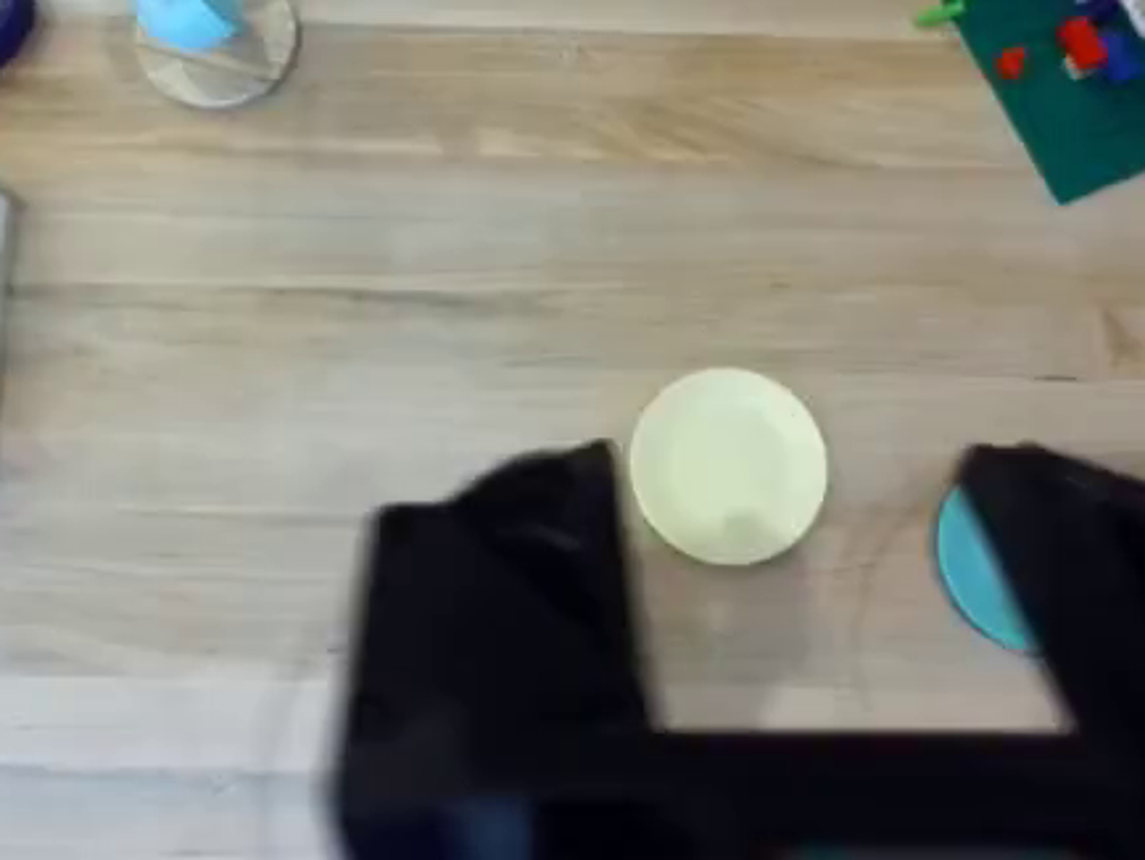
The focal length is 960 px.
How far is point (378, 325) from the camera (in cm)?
58.1
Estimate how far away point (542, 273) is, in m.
0.591
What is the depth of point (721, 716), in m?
0.534
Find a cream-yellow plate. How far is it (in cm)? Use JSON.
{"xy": [729, 449], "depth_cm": 56.5}
